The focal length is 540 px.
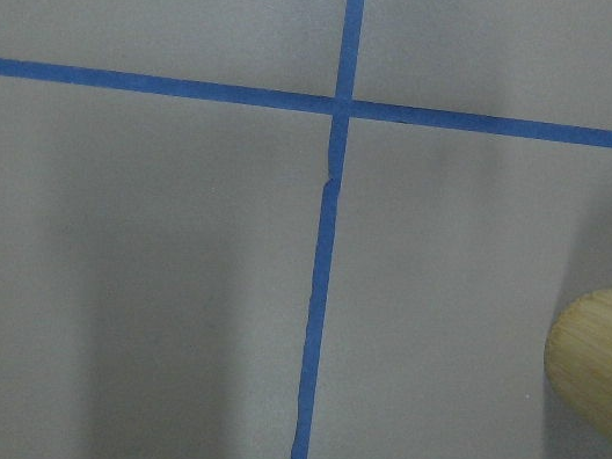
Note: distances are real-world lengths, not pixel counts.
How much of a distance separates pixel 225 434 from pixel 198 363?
0.05 metres

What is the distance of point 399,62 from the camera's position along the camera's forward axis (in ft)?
1.03

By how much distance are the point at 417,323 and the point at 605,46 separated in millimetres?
199

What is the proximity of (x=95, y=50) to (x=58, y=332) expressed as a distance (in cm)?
16.9

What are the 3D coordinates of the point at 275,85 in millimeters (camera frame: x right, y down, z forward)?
(-18, -85, 314)

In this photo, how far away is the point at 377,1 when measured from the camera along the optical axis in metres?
0.31

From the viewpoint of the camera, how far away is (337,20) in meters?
0.31

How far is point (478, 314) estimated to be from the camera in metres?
0.33

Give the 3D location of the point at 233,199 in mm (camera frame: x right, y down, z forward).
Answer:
(-43, -18, 319)

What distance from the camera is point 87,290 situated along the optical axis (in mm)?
323

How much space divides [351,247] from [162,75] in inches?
5.94

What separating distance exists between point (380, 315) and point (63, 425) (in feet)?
0.67

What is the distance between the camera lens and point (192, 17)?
0.31 metres

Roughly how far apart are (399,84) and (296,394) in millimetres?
197

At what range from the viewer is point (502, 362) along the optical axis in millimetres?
328

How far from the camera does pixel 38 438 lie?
0.33 meters

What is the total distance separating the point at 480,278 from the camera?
1.062 feet

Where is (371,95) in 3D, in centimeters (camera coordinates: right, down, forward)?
(3.9, -7.9, 31.4)
